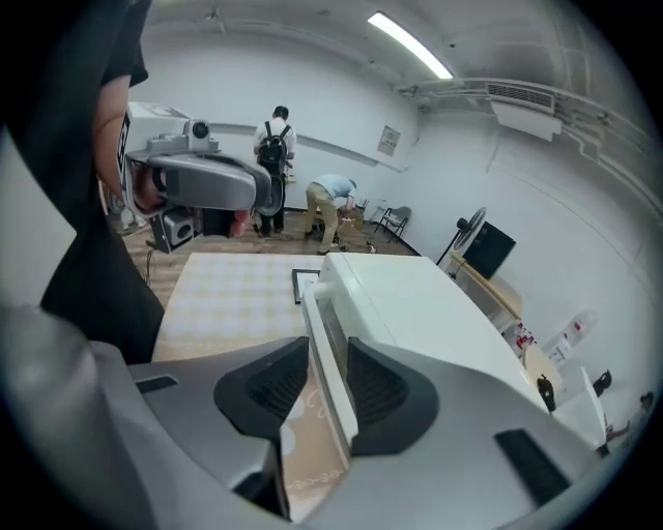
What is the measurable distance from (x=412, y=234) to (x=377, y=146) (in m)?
1.950

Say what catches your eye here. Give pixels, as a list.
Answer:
- handle bar (329, 352)

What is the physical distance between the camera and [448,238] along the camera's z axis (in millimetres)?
2405

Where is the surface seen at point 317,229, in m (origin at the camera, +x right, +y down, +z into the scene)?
(-0.223, -0.573, 2.541)

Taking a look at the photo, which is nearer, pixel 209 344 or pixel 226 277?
pixel 209 344

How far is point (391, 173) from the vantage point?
3.134 metres

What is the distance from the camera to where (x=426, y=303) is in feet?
0.644

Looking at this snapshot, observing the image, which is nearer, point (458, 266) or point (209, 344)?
point (209, 344)

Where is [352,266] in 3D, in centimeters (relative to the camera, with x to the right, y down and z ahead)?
(3.1, 0.4, 22.1)

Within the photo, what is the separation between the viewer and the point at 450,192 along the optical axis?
7.439 ft

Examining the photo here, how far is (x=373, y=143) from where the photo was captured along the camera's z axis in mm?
2594

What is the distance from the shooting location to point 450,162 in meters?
2.153

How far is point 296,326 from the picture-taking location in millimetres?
409

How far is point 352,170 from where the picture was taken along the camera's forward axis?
114.27 inches

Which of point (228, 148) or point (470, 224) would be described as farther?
point (228, 148)

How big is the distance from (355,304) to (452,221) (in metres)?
3.099

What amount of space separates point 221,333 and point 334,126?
322.6cm

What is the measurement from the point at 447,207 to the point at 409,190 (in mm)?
948
